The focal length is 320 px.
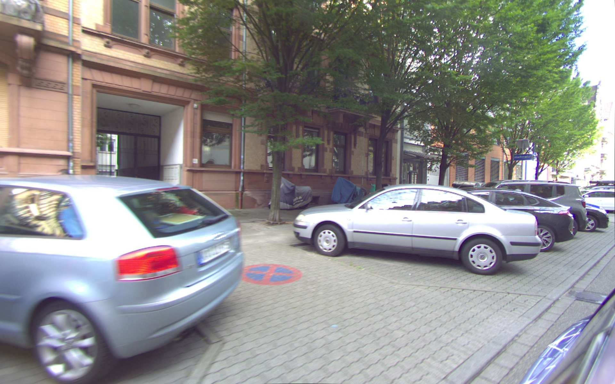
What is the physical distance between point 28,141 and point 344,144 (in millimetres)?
12602

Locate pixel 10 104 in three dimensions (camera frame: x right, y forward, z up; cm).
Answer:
(-754, 819, 208)

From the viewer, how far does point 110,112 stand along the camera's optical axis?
520 inches

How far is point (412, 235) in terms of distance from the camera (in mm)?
5768

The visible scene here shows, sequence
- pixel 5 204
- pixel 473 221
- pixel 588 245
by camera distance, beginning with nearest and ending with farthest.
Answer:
pixel 5 204 → pixel 473 221 → pixel 588 245

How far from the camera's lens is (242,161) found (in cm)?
1262

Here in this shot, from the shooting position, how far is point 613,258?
22.9 ft

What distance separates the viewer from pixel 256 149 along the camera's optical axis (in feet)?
42.4

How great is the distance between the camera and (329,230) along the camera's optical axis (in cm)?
624

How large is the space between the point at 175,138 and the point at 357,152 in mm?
9188

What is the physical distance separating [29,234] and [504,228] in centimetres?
620

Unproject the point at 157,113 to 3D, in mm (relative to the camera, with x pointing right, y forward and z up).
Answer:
(-6094, 13246, 3016)

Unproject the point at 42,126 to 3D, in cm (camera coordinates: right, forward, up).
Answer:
(-706, 859, 161)

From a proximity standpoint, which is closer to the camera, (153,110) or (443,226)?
(443,226)

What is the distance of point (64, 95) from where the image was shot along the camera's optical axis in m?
8.91

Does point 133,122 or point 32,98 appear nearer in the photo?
point 32,98

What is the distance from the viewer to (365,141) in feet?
57.7

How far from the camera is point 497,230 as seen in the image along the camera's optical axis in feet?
17.5

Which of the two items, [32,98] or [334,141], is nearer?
[32,98]

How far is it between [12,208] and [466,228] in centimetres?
595

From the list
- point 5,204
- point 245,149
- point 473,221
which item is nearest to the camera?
point 5,204

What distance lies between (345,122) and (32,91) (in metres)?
12.2

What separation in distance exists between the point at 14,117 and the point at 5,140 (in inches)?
25.0
